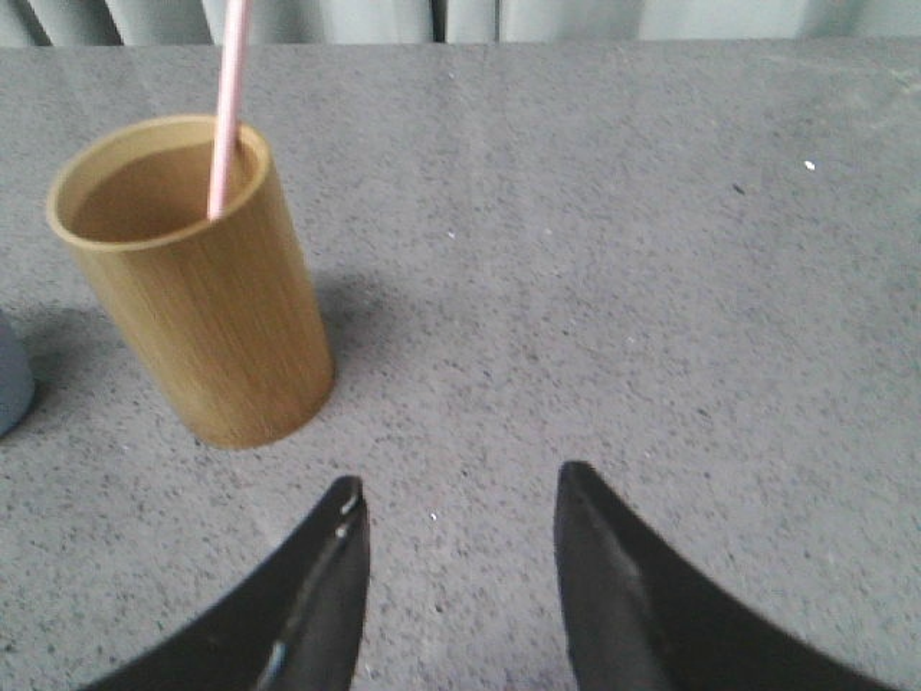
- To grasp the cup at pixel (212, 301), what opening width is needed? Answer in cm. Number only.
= 7.7
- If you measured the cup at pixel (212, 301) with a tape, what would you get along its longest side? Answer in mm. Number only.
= 147
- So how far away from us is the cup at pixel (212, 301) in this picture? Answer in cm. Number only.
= 26.1
